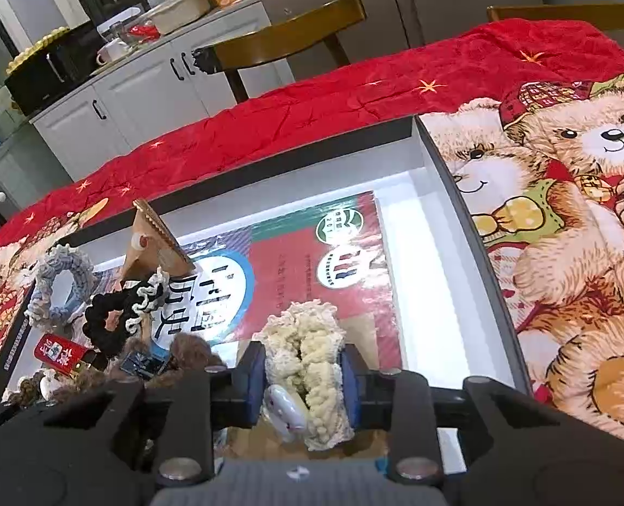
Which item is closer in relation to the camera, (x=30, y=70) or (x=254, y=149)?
(x=254, y=149)

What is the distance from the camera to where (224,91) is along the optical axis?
1.639 metres

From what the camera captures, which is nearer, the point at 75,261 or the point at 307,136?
the point at 75,261

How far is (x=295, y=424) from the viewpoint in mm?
120

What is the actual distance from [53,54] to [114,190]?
1608mm

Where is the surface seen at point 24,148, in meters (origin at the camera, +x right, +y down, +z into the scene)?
(-1.568, -0.577, 1.755)

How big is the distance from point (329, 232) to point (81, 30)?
2087mm

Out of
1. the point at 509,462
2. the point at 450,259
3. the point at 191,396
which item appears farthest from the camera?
the point at 450,259

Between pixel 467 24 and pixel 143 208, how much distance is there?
4.175 feet

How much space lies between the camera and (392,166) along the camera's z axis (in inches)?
10.27

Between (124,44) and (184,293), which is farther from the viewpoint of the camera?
(124,44)

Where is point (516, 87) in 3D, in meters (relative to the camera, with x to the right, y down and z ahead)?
(0.178, -0.143, 0.298)

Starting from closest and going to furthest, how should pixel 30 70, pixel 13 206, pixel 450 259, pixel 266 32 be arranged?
pixel 450 259
pixel 266 32
pixel 30 70
pixel 13 206

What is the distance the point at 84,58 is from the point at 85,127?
13.77 inches

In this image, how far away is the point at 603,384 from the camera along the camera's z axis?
13.1 centimetres

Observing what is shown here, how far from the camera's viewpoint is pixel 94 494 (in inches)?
1.75

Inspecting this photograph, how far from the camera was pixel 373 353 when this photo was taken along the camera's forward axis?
0.179 m

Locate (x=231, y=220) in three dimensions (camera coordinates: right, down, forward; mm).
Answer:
(-58, -24, 290)

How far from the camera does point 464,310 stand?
17.4 cm

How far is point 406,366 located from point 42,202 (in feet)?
2.069

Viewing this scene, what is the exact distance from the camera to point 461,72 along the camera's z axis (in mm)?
347

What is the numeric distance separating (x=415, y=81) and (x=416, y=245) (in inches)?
9.04

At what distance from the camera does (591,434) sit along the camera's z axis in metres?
0.056
